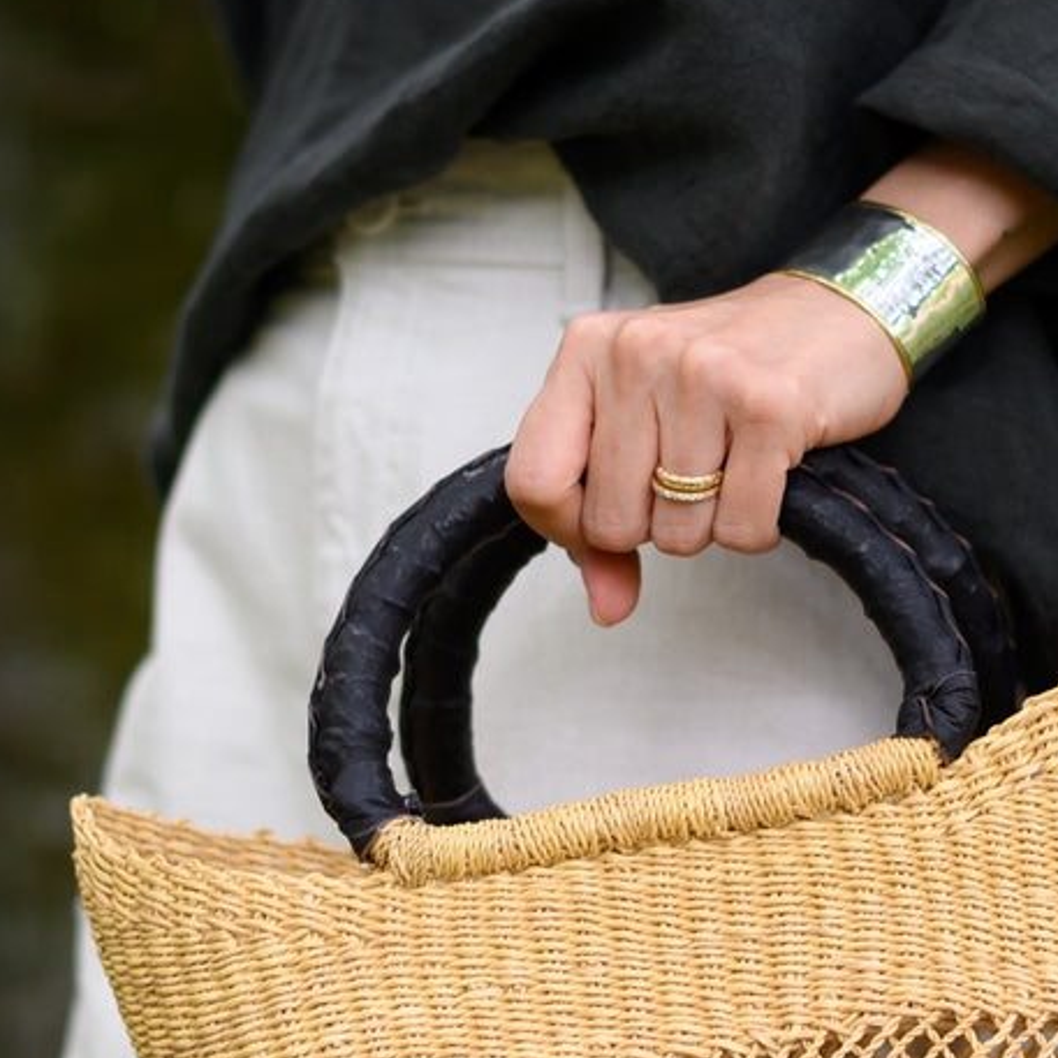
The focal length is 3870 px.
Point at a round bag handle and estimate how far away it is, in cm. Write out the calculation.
Pixel: (496, 547)
Edges: (318, 681), (980, 575)
Apparent size = √((980 − 318)² + (681 − 575)²) = 670 px
Physical size ≈ 18.8 cm
Depth = focal length × physical size / apparent size = 3870 × 18.8 / 670 = 108.6 cm
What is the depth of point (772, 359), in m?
1.062
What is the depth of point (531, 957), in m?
1.030
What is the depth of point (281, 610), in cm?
122.3
